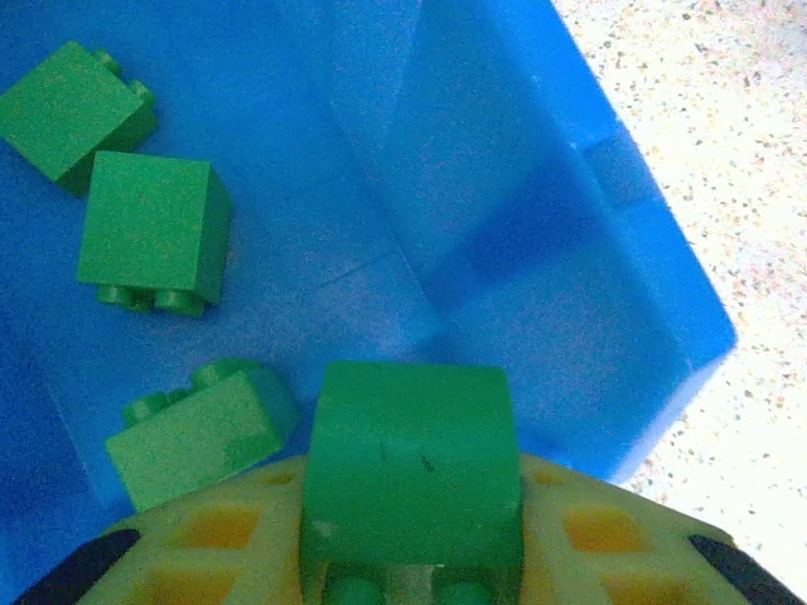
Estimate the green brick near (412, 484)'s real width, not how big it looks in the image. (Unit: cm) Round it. ~3 cm
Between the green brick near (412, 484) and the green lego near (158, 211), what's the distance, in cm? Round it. ~11 cm
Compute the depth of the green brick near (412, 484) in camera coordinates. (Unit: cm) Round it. ~7 cm
